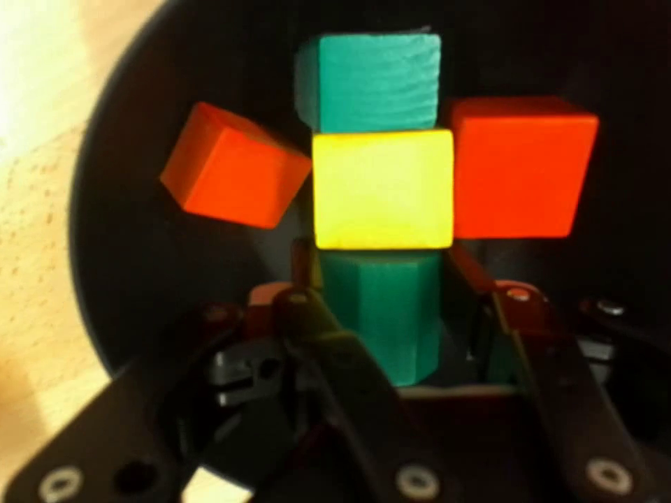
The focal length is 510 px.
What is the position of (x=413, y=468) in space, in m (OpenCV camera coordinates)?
(0.010, 0.029, 0.069)

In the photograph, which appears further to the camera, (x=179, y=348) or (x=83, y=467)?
(x=179, y=348)

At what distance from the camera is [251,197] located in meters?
0.153

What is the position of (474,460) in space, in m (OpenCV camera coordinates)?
(0.021, 0.032, 0.081)

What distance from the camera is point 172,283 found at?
0.523 ft

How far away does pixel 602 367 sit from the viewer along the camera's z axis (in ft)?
0.399

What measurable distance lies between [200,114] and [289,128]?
1.49 inches

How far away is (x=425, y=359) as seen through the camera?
156mm

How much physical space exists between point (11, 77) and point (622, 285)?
20.8 centimetres

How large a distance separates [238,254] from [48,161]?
0.075 metres

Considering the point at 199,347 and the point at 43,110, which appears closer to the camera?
the point at 199,347

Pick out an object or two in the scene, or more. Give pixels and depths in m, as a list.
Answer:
- orange block [245,175]: 0.147 m
- wood-grained green block [380,84]: 0.135 m
- red block [521,177]: 0.149 m
- green prism [394,322]: 0.147 m

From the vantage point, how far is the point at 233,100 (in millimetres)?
158

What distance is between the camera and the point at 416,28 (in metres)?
0.164

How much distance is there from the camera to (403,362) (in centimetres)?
15.2

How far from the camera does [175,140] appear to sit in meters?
0.147

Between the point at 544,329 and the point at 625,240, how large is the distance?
0.077 metres
